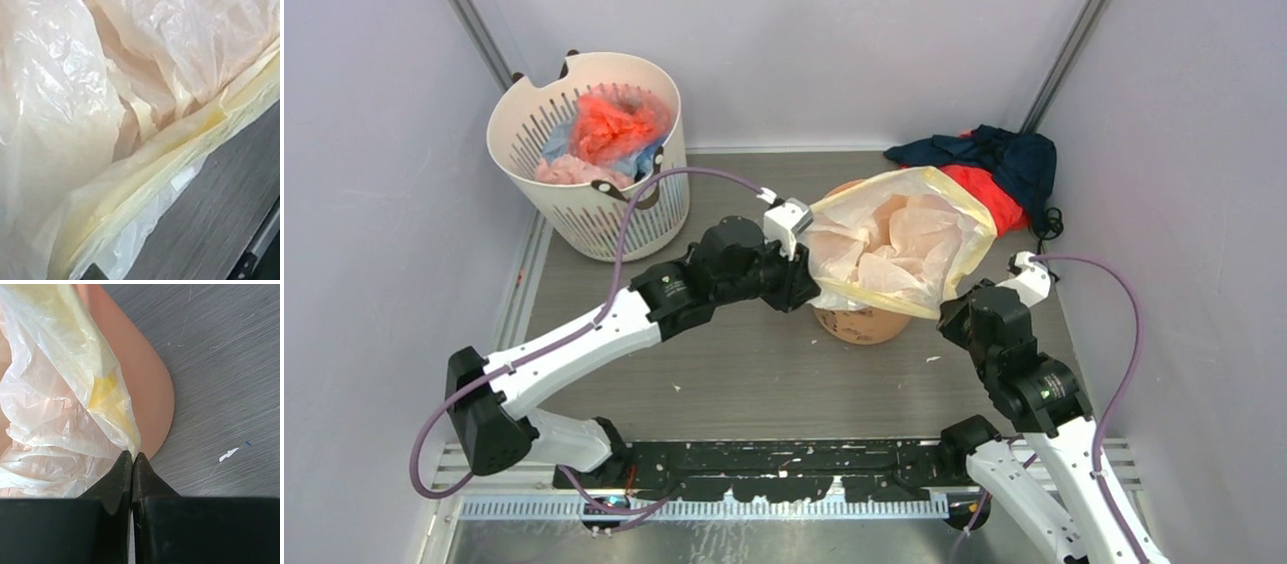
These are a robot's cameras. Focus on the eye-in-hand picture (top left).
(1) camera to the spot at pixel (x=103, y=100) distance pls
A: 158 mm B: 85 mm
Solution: A
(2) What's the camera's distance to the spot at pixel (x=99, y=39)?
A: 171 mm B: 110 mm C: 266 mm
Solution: A
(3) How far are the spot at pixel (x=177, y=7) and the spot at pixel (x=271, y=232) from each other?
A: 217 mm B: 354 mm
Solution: B
